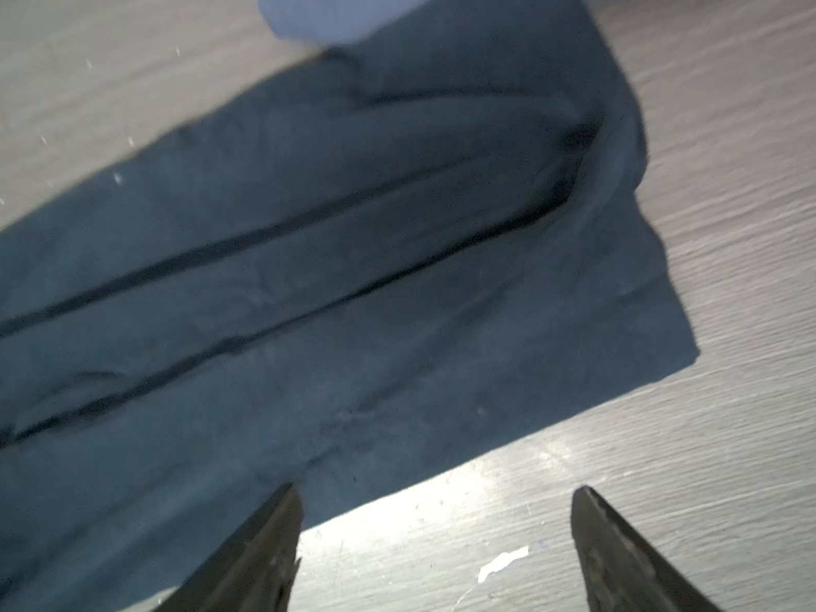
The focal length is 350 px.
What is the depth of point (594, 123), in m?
0.182
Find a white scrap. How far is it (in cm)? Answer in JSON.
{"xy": [507, 556], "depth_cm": 20.5}
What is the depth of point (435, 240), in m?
0.192
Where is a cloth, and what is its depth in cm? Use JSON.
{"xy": [362, 279], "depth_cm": 19.5}
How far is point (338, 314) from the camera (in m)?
0.196
